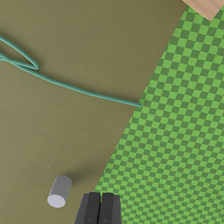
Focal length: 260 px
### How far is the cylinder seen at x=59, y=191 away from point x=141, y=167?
10.7 centimeters

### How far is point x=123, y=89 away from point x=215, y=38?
10.7 centimeters

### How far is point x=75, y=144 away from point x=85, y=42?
12.8 centimeters

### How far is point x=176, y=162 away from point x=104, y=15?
19.7 centimeters

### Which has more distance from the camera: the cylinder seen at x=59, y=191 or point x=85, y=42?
the cylinder seen at x=59, y=191

